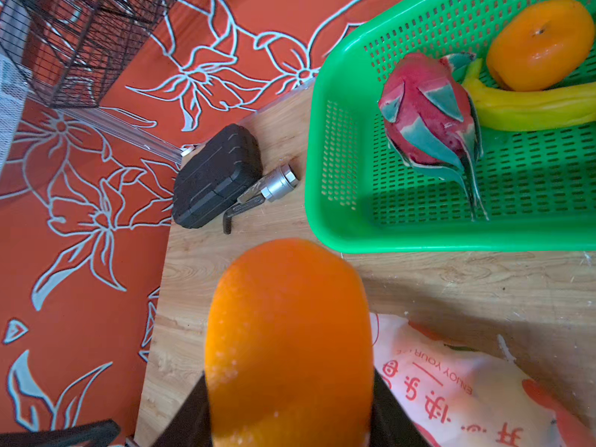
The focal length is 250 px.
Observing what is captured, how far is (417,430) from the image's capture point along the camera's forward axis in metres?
0.063

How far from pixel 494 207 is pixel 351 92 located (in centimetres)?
22.0

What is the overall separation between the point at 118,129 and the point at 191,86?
0.286 meters

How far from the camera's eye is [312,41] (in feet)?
1.497

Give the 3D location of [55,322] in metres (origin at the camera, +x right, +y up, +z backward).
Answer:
(-0.550, -0.208, -0.559)

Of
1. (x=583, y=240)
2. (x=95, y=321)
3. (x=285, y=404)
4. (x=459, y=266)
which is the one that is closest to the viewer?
(x=285, y=404)

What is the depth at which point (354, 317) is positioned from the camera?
0.073m

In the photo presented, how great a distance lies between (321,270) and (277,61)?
20.83 inches

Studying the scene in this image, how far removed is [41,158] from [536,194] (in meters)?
0.893

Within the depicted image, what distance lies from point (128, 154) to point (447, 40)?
0.783m

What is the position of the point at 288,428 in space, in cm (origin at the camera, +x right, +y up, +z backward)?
(-0.3, -4.9, -6.5)

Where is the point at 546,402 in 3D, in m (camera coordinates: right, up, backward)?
(0.175, -0.117, -0.185)

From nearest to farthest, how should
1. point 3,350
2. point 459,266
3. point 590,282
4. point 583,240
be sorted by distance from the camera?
point 583,240 < point 590,282 < point 459,266 < point 3,350

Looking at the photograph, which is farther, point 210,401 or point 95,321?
point 95,321

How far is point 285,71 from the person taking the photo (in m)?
0.521

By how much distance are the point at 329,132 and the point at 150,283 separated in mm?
666

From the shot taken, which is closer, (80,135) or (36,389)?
(36,389)

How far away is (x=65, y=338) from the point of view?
56.9 cm

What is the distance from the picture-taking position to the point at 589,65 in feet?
0.814

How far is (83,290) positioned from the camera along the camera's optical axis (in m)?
0.605

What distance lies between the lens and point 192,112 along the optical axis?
2.119ft

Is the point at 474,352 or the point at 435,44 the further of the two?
the point at 435,44

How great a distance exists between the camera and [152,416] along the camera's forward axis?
1.996 feet
